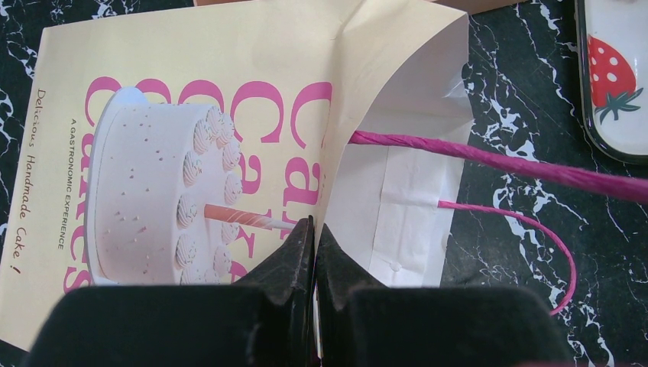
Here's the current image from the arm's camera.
[request] From the camera's point of view, is the spot at 363,47 or the spot at 30,82 farther away?
[reply] spot at 30,82
[request] Can you tell me whether the spot at 549,126 or the spot at 301,281 is closer to the camera?
[reply] spot at 301,281
[request] In this picture, how far from the camera is the spot at 508,250 (centimeters)?
[reply] 30.8
[request] Depth estimate for the spot at 485,228, please. Answer in centimeters.
[reply] 31.1
